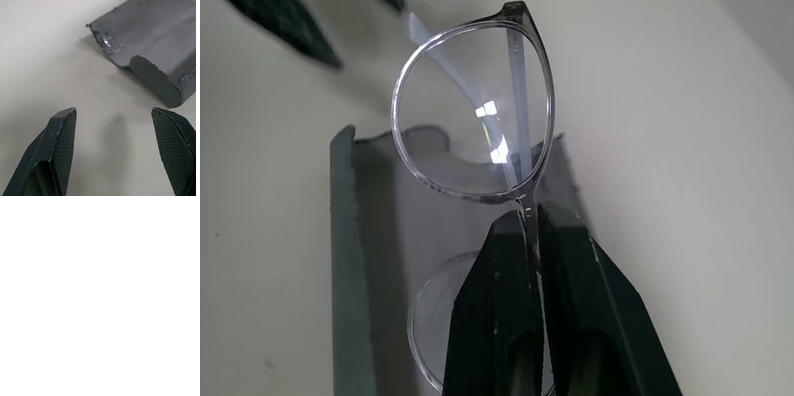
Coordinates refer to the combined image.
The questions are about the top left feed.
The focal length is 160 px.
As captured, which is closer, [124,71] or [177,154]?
[177,154]

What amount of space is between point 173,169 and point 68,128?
0.054 metres

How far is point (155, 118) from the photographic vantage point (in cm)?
10.1

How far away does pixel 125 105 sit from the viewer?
14.4cm

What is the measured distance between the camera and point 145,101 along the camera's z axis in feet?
0.472

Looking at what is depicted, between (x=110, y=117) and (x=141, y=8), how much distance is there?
0.139 m

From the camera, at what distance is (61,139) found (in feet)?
0.229

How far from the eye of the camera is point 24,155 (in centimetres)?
6.2

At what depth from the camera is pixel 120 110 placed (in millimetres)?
142

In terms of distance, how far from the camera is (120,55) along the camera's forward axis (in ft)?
0.554

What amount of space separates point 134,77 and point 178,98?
0.158 ft

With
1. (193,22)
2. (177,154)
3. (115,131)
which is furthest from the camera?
(193,22)

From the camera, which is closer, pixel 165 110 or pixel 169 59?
pixel 165 110

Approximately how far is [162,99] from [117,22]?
0.334 ft

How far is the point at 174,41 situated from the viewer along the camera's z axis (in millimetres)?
165

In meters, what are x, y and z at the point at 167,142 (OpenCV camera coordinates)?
(0.035, 0.022, 0.079)

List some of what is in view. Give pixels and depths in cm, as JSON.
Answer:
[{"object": "case", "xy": [165, 45], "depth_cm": 16.3}]

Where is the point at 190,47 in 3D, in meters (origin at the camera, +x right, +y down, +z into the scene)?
(0.092, -0.050, 0.158)
